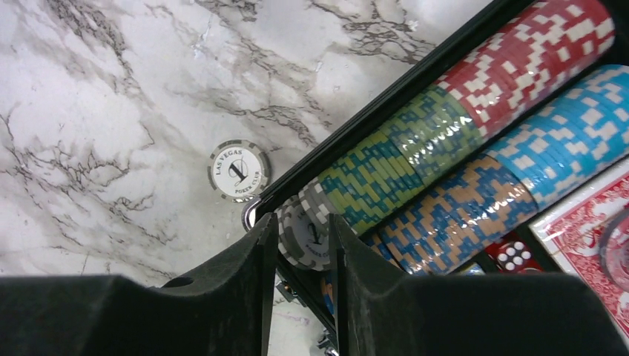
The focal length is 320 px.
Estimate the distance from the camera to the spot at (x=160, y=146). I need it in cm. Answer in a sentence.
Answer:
Judging by eye, the spot at (x=160, y=146) is 21.3cm from the camera.
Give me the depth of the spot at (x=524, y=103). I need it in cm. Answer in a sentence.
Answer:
The distance from the camera to the spot at (x=524, y=103) is 14.5cm.
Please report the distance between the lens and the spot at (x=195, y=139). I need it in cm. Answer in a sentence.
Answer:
The z-distance from the camera to the spot at (x=195, y=139) is 21.0cm.
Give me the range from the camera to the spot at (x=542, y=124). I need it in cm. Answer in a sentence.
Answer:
Relative to the camera, the spot at (x=542, y=124) sits at a depth of 14.9cm.
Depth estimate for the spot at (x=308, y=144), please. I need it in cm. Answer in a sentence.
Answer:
Looking through the camera, the spot at (x=308, y=144) is about 20.2cm away.
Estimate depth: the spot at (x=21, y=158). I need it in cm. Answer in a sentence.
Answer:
The distance from the camera to the spot at (x=21, y=158) is 22.7cm.
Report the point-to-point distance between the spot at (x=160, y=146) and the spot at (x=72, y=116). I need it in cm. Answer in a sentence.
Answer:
The actual distance between the spot at (x=160, y=146) and the spot at (x=72, y=116) is close to 6.7cm.
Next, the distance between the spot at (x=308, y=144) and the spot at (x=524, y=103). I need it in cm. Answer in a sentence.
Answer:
The Euclidean distance from the spot at (x=308, y=144) to the spot at (x=524, y=103) measures 11.5cm.
